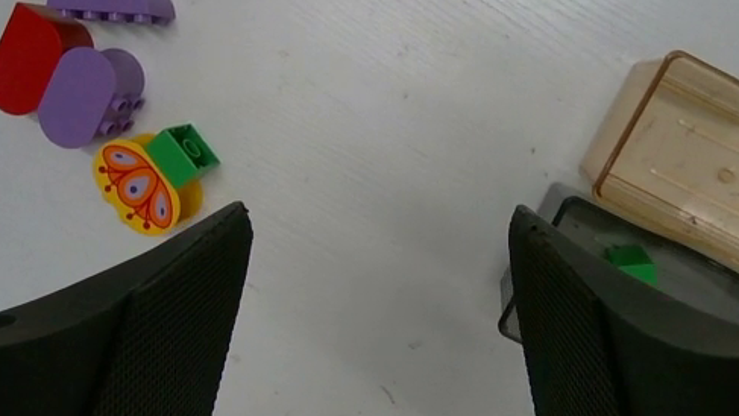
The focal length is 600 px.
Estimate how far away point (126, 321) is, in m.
0.085
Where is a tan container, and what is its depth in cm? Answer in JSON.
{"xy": [694, 157], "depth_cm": 34.1}
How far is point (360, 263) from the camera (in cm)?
37.4
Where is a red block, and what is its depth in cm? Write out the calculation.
Location: (35, 37)
Edges: (10, 112), (59, 16)
Span in the image = √((59 - 10)² + (112 - 16)²) = 108 px
Physical span ≈ 6.5 cm
Depth = focal length × physical span / span in the image = 600 × 6.5 / 108 = 36.1 cm
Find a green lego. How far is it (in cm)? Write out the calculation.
Location: (181, 154)
Edges: (162, 130), (199, 177)
Span in the image = √((199 - 162)² + (177 - 130)²) = 60 px
Physical span ≈ 3.4 cm
Depth = focal length × physical span / span in the image = 600 × 3.4 / 60 = 34.0 cm
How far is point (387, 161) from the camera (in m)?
0.363
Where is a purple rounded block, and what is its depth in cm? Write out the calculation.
Location: (93, 96)
Edges: (91, 47), (91, 141)
Span in the image = 141 - 47 = 94 px
Physical span ≈ 5.5 cm
Depth = focal length × physical span / span in the image = 600 × 5.5 / 94 = 35.1 cm
